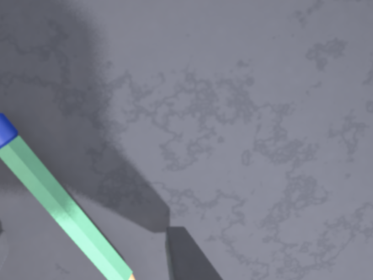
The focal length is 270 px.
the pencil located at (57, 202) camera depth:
8.6cm
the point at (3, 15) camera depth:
6.9cm
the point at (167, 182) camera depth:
10.2cm
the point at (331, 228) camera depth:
12.6cm
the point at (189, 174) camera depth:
10.3cm
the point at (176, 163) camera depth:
10.0cm
